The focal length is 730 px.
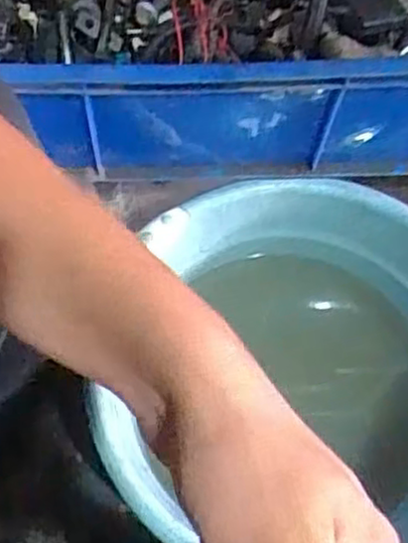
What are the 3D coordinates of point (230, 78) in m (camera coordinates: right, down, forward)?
(0.020, -0.145, 0.556)

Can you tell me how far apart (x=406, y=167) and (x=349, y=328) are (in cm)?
45.4

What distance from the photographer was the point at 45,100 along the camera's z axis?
1.936 feet

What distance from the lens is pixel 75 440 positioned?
0.77 m

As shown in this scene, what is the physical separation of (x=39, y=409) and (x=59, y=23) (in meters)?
0.40

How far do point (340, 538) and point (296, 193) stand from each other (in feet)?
1.72

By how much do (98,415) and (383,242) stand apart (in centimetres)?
32.5

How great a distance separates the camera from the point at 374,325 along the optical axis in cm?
110.3

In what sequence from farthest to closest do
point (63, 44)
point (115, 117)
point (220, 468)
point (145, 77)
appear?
point (63, 44)
point (115, 117)
point (145, 77)
point (220, 468)

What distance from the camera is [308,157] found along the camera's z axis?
2.238ft

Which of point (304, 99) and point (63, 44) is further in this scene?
point (63, 44)

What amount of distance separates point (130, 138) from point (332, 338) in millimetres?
598

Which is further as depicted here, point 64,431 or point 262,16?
point 64,431

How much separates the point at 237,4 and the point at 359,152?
0.569ft

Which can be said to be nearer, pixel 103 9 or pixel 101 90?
pixel 101 90

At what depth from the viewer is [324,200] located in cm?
73.2

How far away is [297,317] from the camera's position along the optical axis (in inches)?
44.55

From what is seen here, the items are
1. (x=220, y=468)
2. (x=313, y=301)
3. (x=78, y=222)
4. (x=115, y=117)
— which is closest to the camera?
(x=220, y=468)

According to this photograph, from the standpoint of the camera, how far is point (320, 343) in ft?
3.77

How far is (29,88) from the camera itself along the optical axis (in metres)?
0.57

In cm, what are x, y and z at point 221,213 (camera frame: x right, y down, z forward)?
(1.8, -5.9, 74.9)

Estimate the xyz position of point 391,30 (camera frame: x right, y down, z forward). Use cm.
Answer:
(16.0, -20.6, 63.7)

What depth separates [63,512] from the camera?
2.476ft
